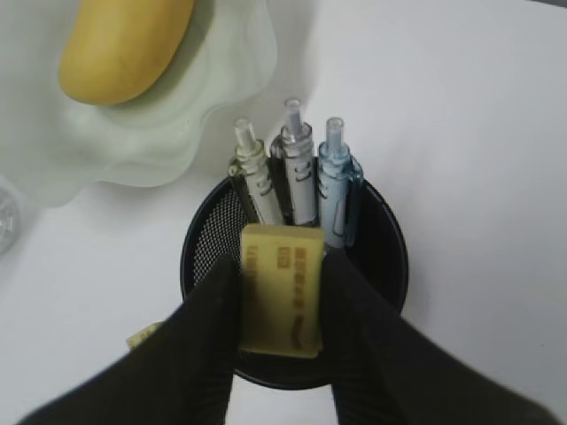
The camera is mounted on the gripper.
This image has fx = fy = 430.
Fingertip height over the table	121mm
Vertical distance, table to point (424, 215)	0mm
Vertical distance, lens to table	242mm
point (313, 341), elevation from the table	132mm
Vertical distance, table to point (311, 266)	138mm
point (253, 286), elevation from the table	137mm
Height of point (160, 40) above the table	15mm
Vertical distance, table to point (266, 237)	140mm
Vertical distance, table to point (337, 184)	108mm
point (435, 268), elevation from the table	0mm
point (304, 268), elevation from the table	138mm
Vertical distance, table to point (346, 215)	92mm
